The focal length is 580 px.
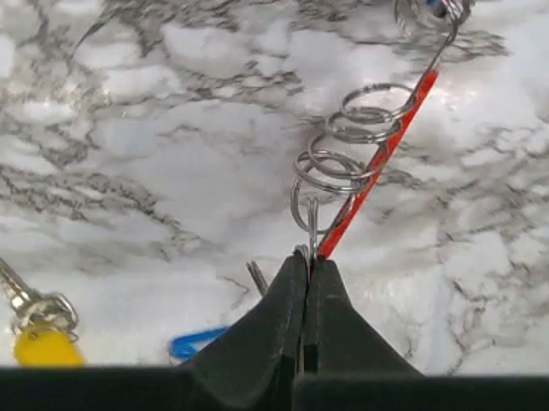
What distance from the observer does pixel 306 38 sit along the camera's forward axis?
28.1 cm

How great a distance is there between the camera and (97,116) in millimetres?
265

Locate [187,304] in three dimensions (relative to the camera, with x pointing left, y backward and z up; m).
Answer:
(0.042, -0.285, -0.048)

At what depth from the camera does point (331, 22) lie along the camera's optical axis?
0.283 m

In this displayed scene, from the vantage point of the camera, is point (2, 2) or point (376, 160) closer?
point (2, 2)

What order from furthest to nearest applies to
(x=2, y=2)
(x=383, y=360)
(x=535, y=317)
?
(x=535, y=317) → (x=2, y=2) → (x=383, y=360)

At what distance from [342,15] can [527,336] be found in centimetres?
21.9

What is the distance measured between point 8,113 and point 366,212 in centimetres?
17.2

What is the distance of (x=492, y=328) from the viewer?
0.329 metres

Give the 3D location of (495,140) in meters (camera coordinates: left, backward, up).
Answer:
(-0.125, -0.313, 0.037)

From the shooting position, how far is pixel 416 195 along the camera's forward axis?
1.005ft

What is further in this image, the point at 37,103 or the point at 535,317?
the point at 535,317

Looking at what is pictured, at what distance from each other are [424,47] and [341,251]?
116 millimetres

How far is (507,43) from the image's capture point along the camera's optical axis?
1.007ft

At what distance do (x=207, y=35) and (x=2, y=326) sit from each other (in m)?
0.159

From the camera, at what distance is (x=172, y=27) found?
0.267m

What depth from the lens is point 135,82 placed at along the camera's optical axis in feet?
0.873

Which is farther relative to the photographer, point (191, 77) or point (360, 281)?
point (360, 281)

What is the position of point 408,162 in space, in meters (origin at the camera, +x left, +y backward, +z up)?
(-0.072, -0.302, 0.023)

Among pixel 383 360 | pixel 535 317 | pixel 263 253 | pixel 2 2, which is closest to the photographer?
pixel 383 360

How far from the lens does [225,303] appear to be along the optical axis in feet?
0.949

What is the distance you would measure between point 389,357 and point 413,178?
9.12 inches

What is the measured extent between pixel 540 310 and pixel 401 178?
0.419ft
